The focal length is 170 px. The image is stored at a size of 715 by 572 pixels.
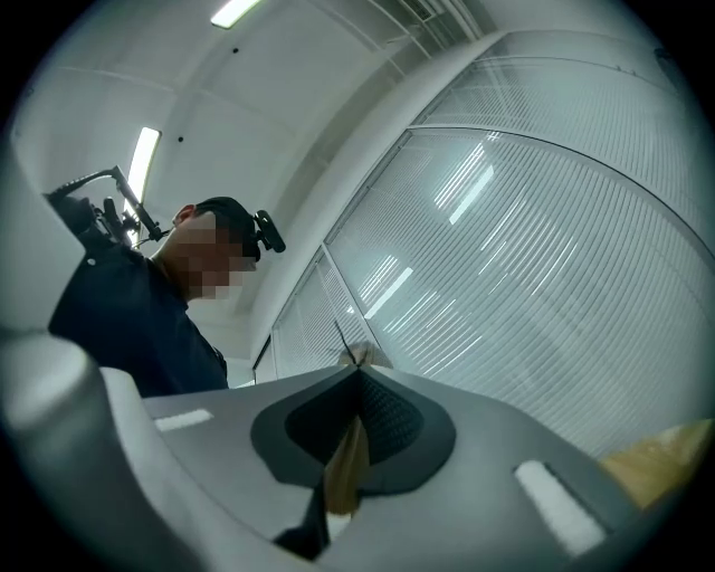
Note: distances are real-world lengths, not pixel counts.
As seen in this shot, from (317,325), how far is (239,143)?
86.81 inches

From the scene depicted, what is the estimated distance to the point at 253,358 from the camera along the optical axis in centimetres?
207.3

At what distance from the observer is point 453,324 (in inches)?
19.99

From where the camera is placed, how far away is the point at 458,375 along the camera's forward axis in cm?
44.0

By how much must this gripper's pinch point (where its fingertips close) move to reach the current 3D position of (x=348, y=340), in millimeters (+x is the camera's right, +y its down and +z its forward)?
(-47, 241, 739)

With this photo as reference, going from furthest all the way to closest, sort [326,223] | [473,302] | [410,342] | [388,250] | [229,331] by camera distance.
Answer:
[229,331], [326,223], [388,250], [410,342], [473,302]

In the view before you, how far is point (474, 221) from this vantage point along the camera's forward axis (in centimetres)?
54.0

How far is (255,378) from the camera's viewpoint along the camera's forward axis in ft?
6.642

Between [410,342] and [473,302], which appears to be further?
[410,342]

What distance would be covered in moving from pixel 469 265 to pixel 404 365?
43.0 centimetres

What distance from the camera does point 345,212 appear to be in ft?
4.132

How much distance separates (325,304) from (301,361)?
474 mm

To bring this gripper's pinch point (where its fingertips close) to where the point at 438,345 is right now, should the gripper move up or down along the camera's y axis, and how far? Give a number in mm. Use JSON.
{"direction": "down", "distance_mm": 158}

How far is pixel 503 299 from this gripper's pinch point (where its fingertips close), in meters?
0.535

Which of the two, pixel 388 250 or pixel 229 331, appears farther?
pixel 229 331

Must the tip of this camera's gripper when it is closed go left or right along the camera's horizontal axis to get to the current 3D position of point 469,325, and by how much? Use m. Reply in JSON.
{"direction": "right", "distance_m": 0.356}

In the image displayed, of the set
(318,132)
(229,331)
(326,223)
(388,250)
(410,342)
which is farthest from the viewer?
(229,331)

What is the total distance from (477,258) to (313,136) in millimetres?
2260

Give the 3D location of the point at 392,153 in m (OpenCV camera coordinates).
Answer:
(0.258, -0.977, 1.075)

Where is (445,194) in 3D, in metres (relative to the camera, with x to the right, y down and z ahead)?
(0.393, -0.401, 0.666)

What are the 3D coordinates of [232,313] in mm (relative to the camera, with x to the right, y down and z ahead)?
(-2285, 548, 2642)

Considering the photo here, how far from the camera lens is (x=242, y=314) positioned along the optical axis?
2747mm

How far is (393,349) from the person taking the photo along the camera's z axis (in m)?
0.641

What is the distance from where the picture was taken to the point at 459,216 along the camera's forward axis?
1.932ft

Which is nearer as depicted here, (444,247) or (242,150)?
(444,247)

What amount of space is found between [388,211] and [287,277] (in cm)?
129.4

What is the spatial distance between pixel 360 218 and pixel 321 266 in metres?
0.479
